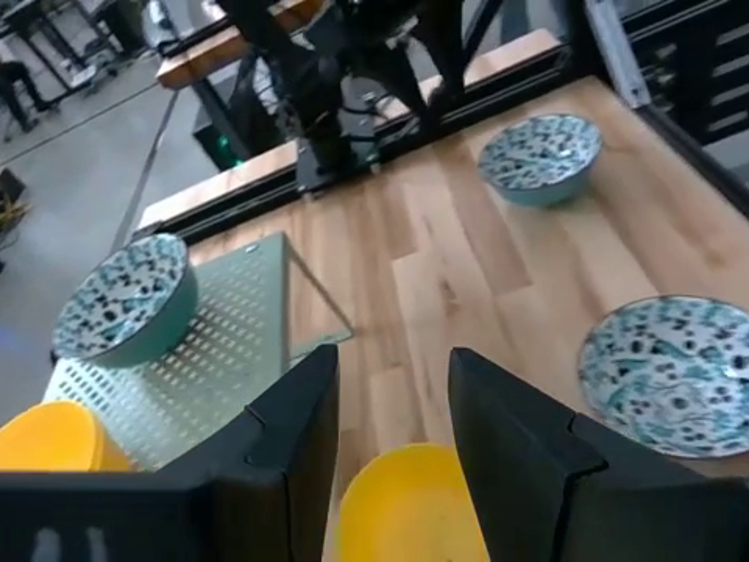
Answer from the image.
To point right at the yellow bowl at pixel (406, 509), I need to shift 2.9 cm right and 24.9 cm down.
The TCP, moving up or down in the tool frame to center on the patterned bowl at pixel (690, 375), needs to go 13.5 cm down.
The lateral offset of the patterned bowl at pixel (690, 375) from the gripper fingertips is 23.9 cm right.
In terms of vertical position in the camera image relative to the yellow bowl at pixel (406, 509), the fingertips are further up.
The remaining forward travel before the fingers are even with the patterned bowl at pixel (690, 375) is 23.3 cm.
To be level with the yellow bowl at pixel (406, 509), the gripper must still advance 22.0 cm.
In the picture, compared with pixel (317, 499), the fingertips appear higher.
